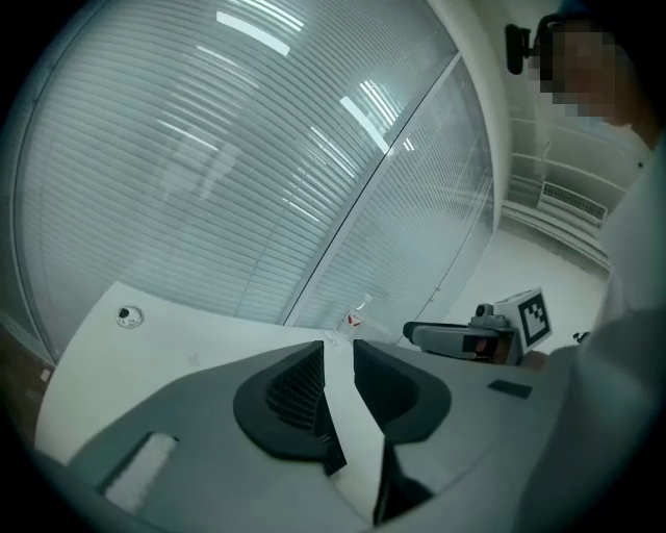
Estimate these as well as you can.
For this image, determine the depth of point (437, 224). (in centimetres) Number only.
76
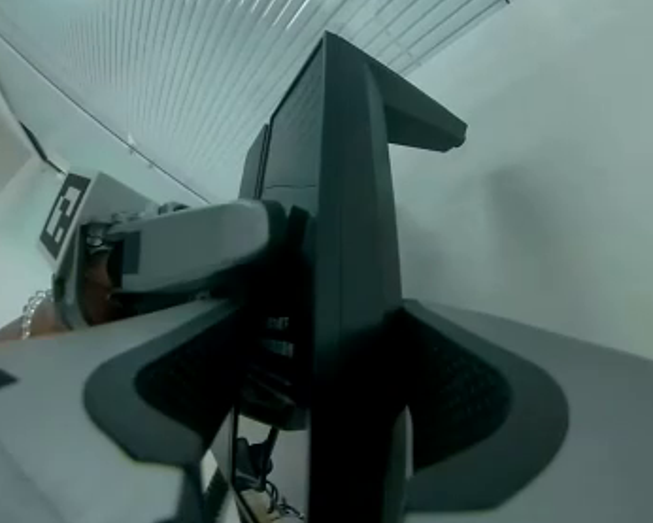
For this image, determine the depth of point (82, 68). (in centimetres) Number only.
56
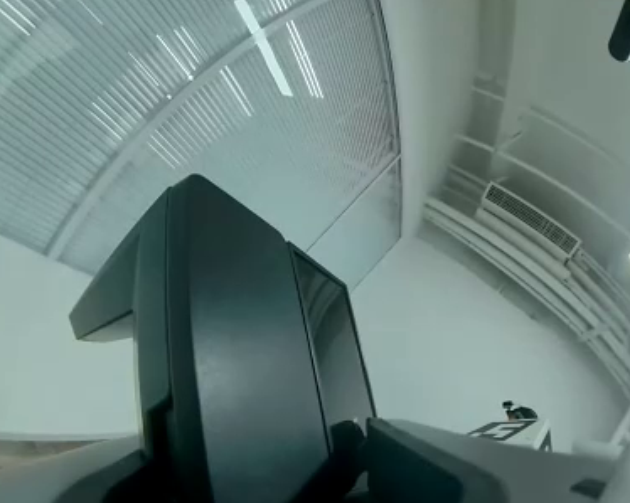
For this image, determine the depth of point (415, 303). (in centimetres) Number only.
235
